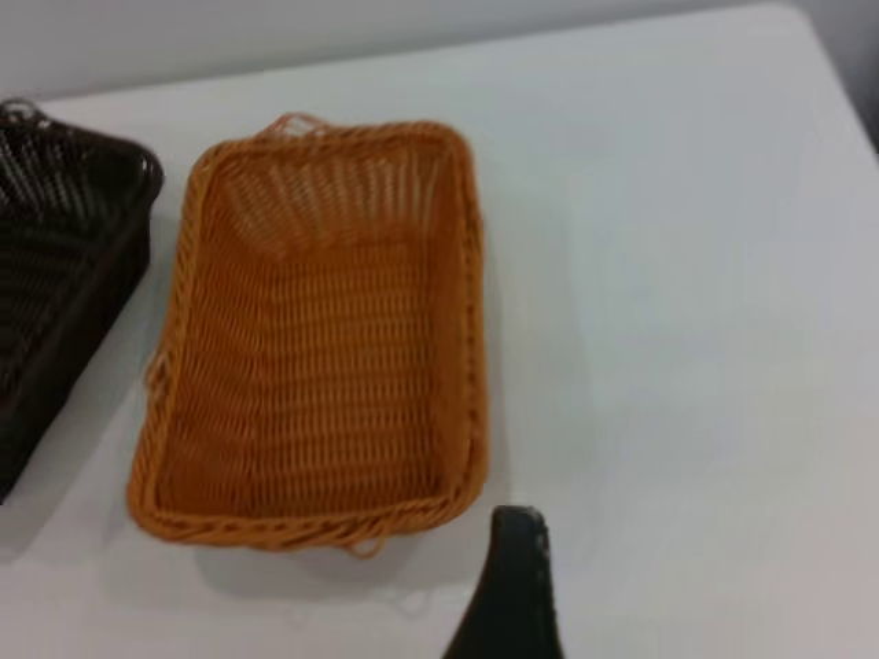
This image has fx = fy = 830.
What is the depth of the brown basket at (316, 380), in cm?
53.0
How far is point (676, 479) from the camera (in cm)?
51.0
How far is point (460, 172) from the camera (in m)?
0.56
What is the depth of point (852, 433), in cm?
51.2
